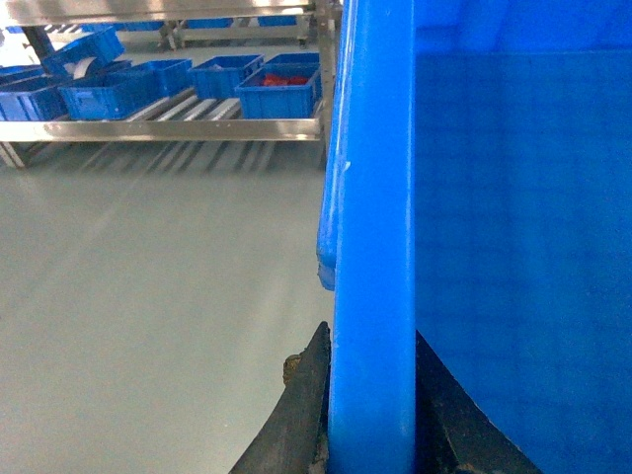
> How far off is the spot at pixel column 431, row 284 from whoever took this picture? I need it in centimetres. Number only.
23.5
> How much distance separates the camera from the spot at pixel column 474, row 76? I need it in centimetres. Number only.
26.9
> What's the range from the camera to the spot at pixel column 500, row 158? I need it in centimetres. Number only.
25.3
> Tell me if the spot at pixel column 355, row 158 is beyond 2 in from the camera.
Yes
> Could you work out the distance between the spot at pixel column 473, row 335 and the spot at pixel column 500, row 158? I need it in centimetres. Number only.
11.4
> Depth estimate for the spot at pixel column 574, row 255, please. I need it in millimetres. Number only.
231
